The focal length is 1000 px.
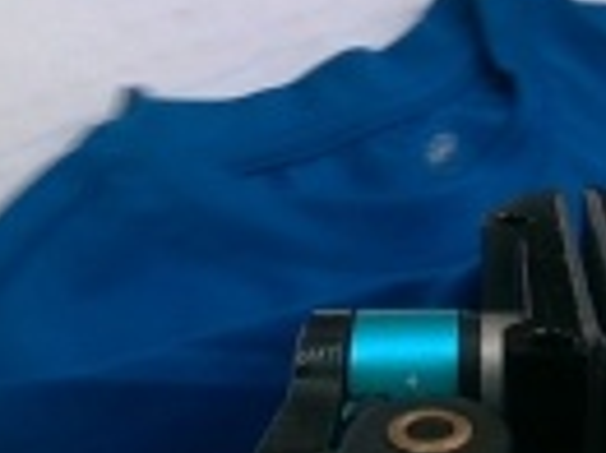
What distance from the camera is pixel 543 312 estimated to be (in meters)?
0.091

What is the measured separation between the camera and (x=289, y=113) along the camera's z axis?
0.832 feet

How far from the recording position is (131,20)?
0.266 meters

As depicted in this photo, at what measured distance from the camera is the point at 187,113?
0.242 metres

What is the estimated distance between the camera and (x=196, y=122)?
24.2cm

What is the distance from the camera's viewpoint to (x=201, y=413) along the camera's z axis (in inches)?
7.06

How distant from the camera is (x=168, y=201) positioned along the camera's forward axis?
21.7cm

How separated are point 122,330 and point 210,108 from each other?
69 millimetres

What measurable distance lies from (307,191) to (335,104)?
0.036 meters

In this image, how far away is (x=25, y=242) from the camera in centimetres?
20.4

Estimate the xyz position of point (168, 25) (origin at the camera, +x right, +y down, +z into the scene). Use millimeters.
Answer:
(-33, -51, 269)

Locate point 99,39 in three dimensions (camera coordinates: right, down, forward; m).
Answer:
(-0.048, -0.045, 0.258)

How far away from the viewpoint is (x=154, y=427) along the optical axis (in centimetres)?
17.7

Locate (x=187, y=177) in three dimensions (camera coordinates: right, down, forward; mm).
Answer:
(-23, -10, 222)
